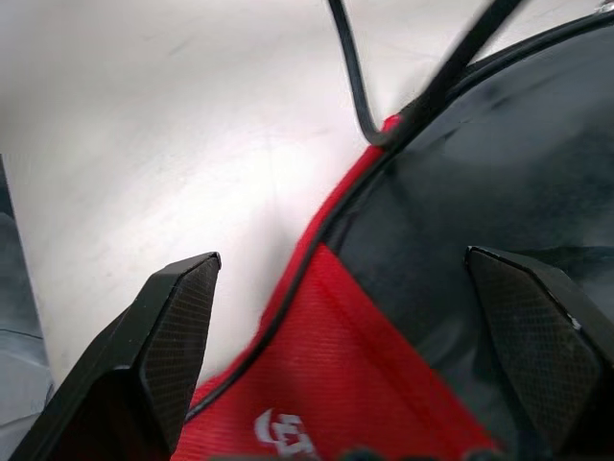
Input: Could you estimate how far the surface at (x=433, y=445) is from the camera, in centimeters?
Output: 9.1 centimeters
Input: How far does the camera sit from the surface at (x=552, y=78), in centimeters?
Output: 11.4 centimeters
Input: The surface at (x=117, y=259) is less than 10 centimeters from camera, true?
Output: No
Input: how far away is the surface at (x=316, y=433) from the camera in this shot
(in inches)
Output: 3.9 inches
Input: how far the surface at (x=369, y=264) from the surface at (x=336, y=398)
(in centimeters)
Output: 3.7 centimeters
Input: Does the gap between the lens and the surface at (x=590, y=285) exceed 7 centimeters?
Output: Yes
